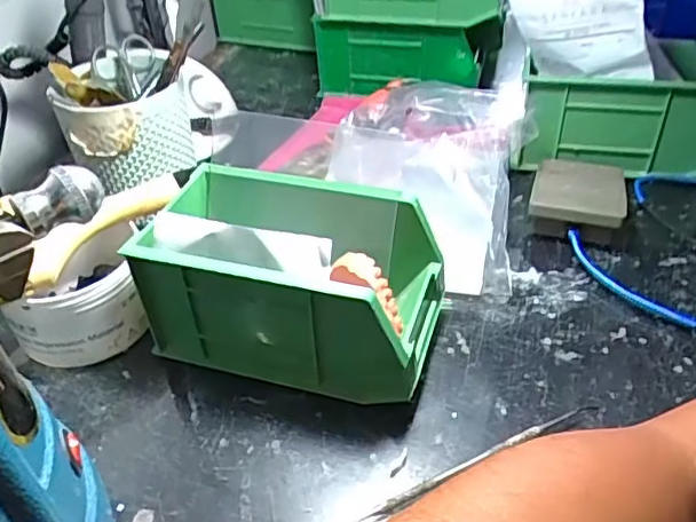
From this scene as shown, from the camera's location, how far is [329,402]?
1.233 feet

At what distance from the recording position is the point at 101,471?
347 millimetres

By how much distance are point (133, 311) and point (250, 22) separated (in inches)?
21.90

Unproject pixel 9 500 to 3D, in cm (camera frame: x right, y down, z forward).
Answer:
(-12.3, 8.7, 23.4)

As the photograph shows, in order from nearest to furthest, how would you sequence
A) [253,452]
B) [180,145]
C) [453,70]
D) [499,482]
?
1. [499,482]
2. [253,452]
3. [180,145]
4. [453,70]

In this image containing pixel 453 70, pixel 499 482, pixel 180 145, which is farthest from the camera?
pixel 453 70

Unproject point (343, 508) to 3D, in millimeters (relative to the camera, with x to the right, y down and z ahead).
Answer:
(-2, 125, 323)

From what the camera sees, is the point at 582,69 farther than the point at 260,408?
Yes

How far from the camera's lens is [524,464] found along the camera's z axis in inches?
8.25

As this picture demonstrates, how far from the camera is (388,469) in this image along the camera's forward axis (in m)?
0.338

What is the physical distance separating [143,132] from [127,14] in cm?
26.3

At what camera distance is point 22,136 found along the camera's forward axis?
23.43 inches

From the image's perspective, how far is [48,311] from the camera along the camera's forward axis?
372 mm

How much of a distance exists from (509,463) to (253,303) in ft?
0.603

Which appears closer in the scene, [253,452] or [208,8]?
[253,452]

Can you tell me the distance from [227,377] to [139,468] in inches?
2.86

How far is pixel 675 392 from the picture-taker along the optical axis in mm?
379

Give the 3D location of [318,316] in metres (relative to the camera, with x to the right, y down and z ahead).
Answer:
(-0.016, 0.030, 0.345)

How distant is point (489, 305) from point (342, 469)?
162 millimetres

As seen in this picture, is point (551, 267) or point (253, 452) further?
point (551, 267)

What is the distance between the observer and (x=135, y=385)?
15.53 inches

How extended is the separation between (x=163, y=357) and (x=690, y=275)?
0.370m

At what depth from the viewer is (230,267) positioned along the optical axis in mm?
342
